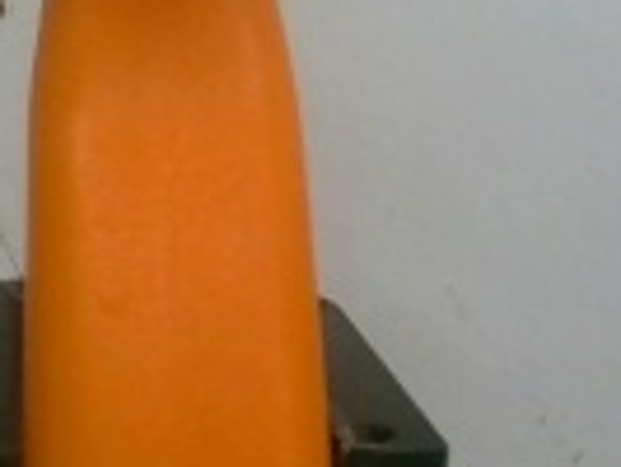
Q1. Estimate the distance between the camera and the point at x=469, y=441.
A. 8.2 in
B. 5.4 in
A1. A.

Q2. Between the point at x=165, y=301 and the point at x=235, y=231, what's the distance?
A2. 0.3 in

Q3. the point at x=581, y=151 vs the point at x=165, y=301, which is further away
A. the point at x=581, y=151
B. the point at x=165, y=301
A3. A.

